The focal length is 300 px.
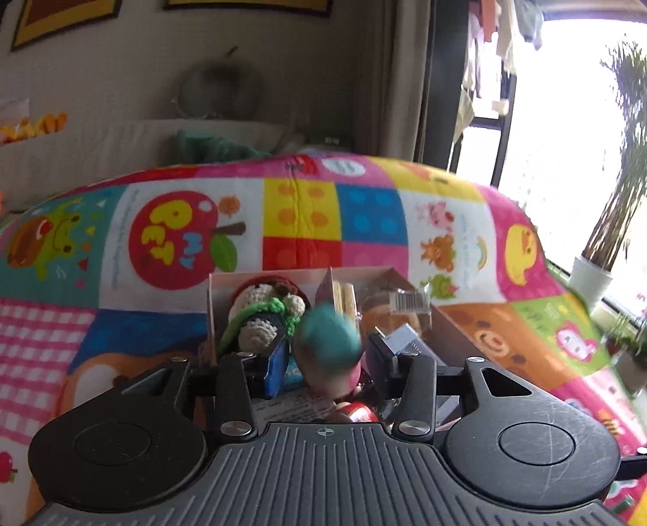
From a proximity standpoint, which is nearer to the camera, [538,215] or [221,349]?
[221,349]

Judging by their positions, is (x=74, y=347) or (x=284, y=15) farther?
(x=284, y=15)

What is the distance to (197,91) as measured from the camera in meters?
0.879

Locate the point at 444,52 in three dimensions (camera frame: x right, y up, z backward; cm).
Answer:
(41.4, 74.9, -79.1)

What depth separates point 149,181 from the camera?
36.4 cm

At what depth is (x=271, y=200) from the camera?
1.230 ft

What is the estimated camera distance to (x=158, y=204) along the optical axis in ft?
1.099

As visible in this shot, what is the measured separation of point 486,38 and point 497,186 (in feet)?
4.715

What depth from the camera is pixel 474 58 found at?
174.5cm

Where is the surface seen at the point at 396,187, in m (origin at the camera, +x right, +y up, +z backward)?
(0.110, 0.127, -0.451)

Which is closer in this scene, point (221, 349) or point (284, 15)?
point (221, 349)

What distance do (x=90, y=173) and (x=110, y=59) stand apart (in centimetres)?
53.5

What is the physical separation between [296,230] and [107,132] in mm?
907

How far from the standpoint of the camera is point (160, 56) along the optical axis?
835 millimetres

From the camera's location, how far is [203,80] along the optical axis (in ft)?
2.885

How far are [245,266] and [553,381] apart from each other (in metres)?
0.397

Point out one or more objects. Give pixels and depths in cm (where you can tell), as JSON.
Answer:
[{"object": "blurred teal-and-pink toy", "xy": [330, 344], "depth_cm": 12.9}, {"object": "potted plant", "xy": [595, 275]}, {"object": "crocheted doll", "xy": [263, 312], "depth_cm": 18.6}]

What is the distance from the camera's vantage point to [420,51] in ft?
2.146
